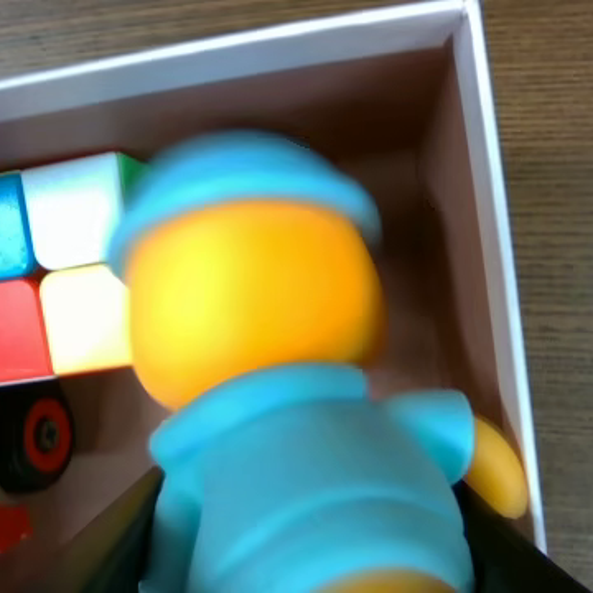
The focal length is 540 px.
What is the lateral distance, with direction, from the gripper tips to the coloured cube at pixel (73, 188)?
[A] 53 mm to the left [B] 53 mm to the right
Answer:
[A]
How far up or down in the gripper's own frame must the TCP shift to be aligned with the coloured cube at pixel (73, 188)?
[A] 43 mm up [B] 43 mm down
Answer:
[A]
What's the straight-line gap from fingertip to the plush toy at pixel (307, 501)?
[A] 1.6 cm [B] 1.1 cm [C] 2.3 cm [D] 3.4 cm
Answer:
[D]
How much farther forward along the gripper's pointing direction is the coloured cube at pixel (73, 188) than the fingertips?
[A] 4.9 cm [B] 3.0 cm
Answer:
[A]
